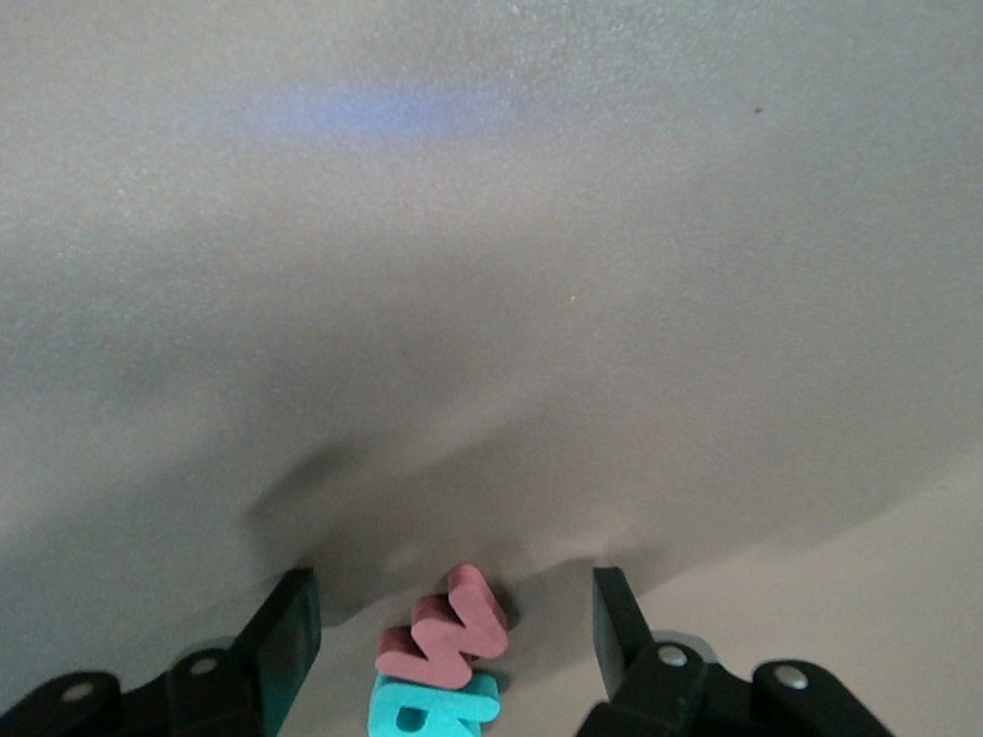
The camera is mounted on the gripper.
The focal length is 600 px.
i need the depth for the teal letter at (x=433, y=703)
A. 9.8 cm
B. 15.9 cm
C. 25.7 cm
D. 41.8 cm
B. 15.9 cm
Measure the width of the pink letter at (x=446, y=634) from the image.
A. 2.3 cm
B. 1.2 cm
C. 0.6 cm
A. 2.3 cm
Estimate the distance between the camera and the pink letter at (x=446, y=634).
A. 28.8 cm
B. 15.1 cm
B. 15.1 cm
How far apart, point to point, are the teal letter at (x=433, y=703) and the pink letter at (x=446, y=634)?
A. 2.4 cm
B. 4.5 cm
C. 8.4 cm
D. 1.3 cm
A. 2.4 cm
